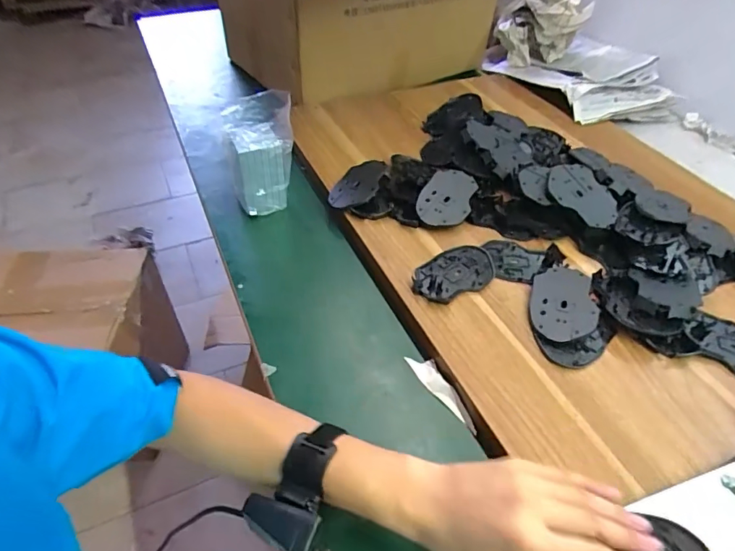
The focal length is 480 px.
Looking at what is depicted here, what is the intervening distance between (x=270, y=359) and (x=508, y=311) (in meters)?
0.29

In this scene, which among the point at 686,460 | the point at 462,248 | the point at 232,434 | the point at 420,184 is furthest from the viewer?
the point at 420,184

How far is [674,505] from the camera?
399mm

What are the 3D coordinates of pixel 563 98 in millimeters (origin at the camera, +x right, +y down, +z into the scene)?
(388, -351, 949)

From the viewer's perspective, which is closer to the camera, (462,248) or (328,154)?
(462,248)

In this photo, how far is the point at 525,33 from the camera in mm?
1066

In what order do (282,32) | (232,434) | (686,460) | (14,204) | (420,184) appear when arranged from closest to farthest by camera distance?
(232,434) → (686,460) → (420,184) → (282,32) → (14,204)

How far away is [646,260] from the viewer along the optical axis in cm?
61.7

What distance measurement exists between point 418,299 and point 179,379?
285 mm

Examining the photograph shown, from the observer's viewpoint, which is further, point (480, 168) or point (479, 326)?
point (480, 168)

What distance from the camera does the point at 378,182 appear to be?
70.0 centimetres

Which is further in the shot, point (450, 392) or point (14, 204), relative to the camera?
point (14, 204)

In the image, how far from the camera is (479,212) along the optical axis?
690mm

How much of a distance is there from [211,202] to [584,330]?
547 mm

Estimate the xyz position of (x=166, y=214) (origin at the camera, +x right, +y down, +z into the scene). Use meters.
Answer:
(-0.762, -0.232, 1.816)

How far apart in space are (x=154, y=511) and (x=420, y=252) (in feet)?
3.10

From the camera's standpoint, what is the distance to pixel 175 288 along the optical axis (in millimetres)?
1603

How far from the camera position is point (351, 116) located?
0.88 metres

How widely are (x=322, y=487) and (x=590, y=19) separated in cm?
121.8

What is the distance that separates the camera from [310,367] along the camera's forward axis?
21.52 inches

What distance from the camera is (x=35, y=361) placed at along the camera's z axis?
1.058 ft

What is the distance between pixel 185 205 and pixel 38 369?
1599mm

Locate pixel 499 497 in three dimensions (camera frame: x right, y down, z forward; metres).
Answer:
(0.090, 0.151, 0.325)
